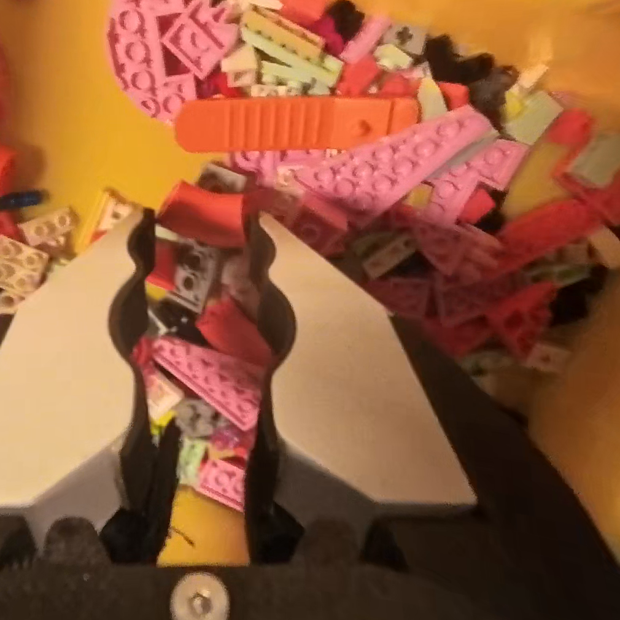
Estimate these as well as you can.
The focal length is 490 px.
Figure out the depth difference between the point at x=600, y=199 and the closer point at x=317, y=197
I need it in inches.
1.4
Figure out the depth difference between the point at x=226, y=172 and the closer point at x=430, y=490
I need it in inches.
3.1
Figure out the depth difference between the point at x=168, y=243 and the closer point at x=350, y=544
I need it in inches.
3.7
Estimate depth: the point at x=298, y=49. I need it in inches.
5.5
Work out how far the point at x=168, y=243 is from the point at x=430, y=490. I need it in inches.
4.5
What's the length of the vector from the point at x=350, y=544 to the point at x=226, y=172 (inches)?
4.6
